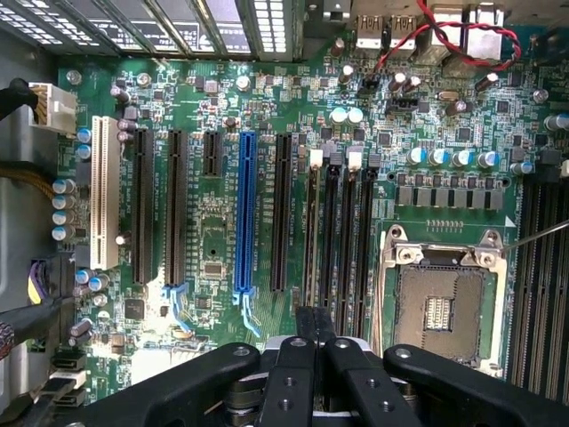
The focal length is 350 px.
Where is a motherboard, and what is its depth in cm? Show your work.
Pixel: (244, 193)
Endpoints: (59, 226), (522, 198)
Size in the image = sqrt((522 - 59)^2 + (226 - 198)^2) = 464 px
True size ≈ 26.9 cm
Distance = focal length * true size / size in the image = 350 * 26.9 / 464 = 20.3 cm
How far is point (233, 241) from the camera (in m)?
0.207
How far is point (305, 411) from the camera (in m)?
0.074
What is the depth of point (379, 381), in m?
0.086
